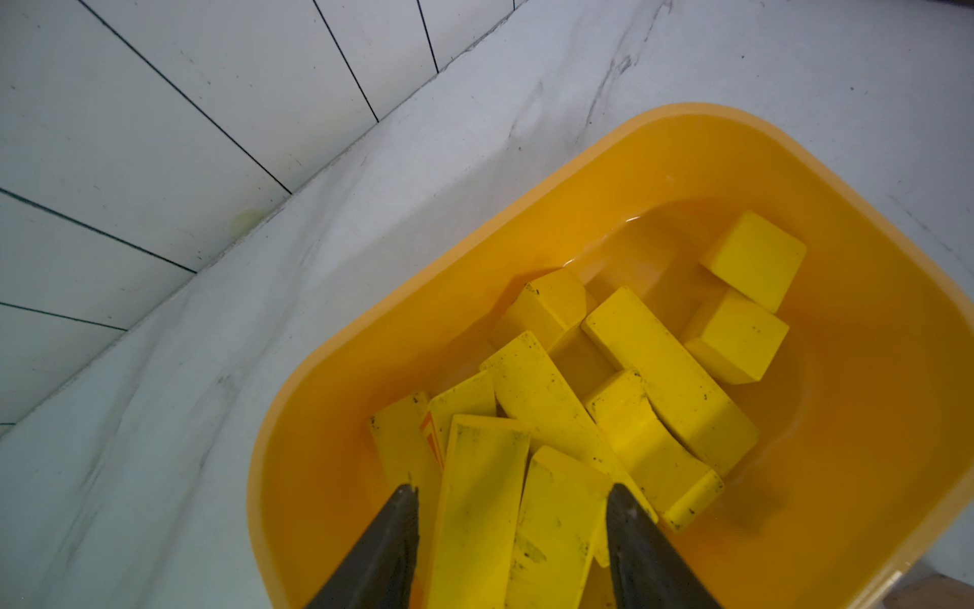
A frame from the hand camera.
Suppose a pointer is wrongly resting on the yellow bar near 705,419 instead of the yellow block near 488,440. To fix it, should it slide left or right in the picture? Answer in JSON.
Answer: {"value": "left"}
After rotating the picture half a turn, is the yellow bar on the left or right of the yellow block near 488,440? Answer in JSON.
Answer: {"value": "left"}
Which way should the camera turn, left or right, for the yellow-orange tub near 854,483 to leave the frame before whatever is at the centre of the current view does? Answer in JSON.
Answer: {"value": "left"}
